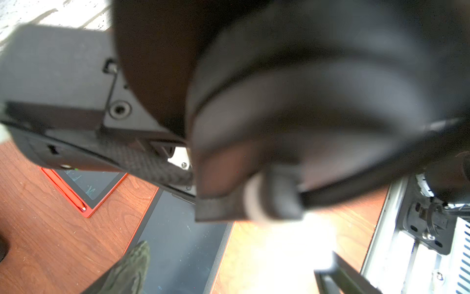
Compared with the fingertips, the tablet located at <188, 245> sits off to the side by 66 millimeters left.
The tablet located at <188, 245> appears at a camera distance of 251 millimeters.
